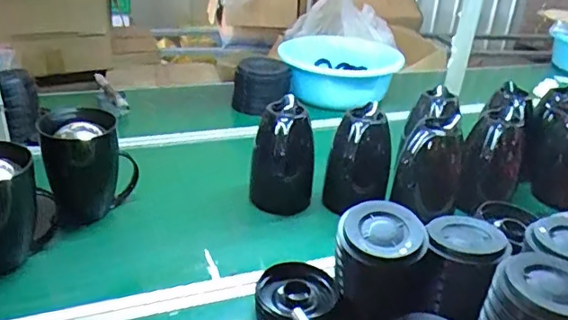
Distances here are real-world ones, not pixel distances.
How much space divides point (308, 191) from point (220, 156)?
0.221 metres

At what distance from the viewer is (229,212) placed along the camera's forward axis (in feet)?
3.565

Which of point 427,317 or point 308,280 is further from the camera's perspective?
point 308,280

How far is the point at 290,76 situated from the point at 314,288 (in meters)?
0.786

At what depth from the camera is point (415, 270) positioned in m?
0.717

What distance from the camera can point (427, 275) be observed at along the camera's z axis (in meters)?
0.735

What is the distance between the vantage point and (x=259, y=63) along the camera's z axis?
5.038 ft

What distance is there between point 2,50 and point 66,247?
1.075m

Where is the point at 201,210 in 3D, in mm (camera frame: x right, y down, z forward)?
(-175, 108, 1092)

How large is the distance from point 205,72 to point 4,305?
1.598 meters

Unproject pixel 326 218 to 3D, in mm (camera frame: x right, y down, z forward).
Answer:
(90, 124, 1079)

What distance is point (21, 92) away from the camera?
116.9 centimetres

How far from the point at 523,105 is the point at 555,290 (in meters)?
0.648

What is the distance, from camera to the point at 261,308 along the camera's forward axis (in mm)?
760

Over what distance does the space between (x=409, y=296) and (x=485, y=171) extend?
14.05 inches

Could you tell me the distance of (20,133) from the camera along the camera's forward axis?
3.644ft

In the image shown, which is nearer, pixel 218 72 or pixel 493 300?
pixel 493 300

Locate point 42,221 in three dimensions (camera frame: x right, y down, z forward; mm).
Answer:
(-409, 104, 868)

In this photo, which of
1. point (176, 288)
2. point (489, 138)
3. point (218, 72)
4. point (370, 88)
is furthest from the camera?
point (218, 72)

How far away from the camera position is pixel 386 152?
3.470 ft

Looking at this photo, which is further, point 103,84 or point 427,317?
point 103,84

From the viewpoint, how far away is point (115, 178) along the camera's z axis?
98.5 centimetres

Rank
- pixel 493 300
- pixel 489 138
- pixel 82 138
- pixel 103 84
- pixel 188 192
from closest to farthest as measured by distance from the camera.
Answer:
pixel 493 300 < pixel 82 138 < pixel 489 138 < pixel 188 192 < pixel 103 84
